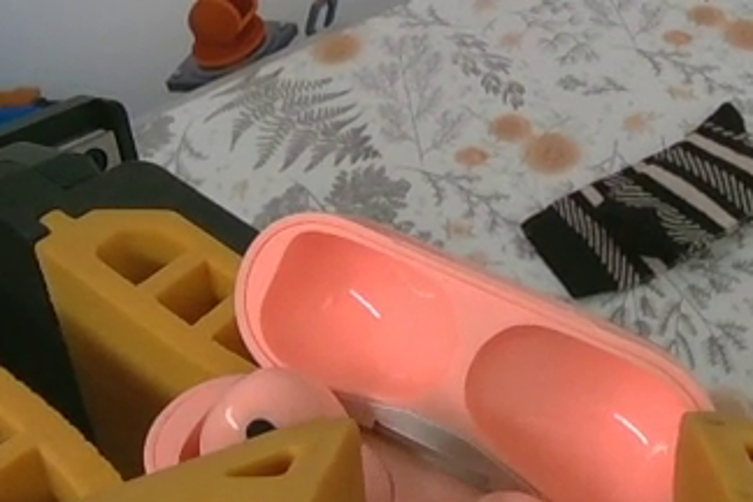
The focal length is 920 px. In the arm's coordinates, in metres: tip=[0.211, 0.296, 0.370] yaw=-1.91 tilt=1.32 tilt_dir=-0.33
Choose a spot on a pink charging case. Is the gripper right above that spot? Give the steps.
Pink charging case: at (570, 403)
Spot straight below the gripper: (521, 478)
Error right in the image ≈ 0.006 m
Error up in the image ≈ 0.010 m
Image right, in the arm's axes = (cos(yaw), sin(yaw)) = (cos(-1.91), sin(-1.91)) = (-0.333, -0.943)
Image up, in the arm's axes = (-sin(yaw), cos(yaw)) = (0.943, -0.333)
Move = error right * image right + error up * image up = 0.006 * (-0.333, -0.943) + 0.010 * (0.943, -0.333) = (0.007, -0.009) m
Target = tip + move = (0.211, 0.296) + (0.007, -0.009) = (0.218, 0.287) m
Length of the move = sqrt(0.007^2 + (-0.009)^2) = 0.011 m
Lined up (within 0.02 m)? 0.011 < 0.02, so yes
